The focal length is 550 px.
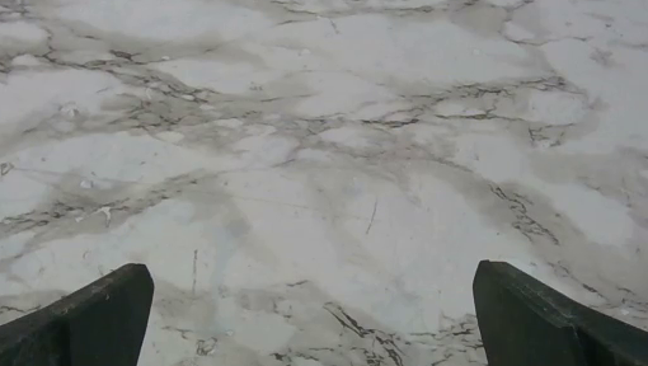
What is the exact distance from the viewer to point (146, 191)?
0.260m

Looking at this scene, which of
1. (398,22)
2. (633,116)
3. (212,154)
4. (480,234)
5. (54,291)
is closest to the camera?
(54,291)

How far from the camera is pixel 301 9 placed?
35.1 cm

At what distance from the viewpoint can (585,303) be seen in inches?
9.13

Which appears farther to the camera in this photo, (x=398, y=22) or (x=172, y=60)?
(x=398, y=22)

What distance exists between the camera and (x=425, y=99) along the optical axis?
305 mm

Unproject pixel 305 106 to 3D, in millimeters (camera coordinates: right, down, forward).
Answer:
(-10, -41, 298)

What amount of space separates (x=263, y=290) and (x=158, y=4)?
21.0 centimetres

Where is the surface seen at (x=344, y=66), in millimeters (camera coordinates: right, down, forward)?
(12, -66, 318)

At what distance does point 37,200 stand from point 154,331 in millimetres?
89

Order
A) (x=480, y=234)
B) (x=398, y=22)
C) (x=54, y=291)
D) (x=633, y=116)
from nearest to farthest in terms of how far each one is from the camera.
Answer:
(x=54, y=291) → (x=480, y=234) → (x=633, y=116) → (x=398, y=22)

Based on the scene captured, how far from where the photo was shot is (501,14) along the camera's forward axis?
0.355 m

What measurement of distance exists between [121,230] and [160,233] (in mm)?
18

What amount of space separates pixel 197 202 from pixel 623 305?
19.5cm

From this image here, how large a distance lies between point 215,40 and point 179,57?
0.97 inches

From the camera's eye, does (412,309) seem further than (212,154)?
No

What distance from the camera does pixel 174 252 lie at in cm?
24.1

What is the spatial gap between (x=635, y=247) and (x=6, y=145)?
30.6 cm

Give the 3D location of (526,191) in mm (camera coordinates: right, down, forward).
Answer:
(100, 4, 268)

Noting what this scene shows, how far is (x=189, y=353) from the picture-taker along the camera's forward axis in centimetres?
21.3

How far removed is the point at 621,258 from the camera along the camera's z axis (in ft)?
0.807

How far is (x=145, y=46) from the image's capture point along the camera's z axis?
323mm
